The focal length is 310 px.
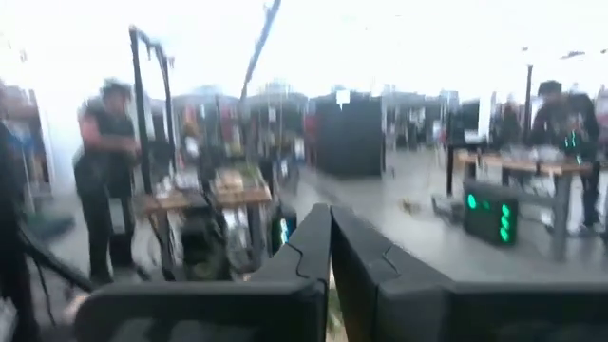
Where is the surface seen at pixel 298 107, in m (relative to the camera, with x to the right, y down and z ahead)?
(-0.058, -0.803, 3.990)

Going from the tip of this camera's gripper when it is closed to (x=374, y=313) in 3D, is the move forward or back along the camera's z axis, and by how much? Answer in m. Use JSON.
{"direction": "back", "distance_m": 0.042}

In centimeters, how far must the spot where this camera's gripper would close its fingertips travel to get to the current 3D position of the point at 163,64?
225.4

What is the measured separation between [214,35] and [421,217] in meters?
3.244

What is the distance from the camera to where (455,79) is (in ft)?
13.406

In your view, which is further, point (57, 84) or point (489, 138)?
point (489, 138)

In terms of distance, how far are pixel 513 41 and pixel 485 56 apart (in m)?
0.336

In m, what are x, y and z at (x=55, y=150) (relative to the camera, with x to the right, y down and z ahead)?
(-2.395, -0.186, 2.941)

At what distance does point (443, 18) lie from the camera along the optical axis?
152.89 inches

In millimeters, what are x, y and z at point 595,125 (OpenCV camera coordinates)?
(2606, -391, 2716)

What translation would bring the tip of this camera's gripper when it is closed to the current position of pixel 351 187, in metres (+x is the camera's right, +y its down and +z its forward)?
(0.808, 0.280, 5.068)

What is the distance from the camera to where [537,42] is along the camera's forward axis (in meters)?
3.727

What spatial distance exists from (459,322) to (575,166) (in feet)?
11.331

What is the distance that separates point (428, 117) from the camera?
182.83 inches

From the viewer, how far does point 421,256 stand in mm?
2911

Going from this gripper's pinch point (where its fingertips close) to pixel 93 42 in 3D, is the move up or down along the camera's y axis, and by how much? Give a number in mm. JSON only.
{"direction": "up", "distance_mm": 1191}

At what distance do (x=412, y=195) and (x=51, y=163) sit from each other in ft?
14.694

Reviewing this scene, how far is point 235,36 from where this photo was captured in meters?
3.137

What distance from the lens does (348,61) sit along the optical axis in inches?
159.25

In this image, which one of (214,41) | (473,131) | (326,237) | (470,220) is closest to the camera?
(326,237)

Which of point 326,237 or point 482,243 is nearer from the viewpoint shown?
point 326,237

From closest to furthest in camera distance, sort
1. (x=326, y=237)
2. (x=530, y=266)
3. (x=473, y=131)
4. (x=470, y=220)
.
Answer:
(x=326, y=237) < (x=530, y=266) < (x=470, y=220) < (x=473, y=131)

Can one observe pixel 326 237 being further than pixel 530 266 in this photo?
No

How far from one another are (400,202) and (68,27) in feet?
14.274

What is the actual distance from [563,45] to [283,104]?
11.407 ft

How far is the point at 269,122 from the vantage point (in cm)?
385.6

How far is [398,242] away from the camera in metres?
3.215
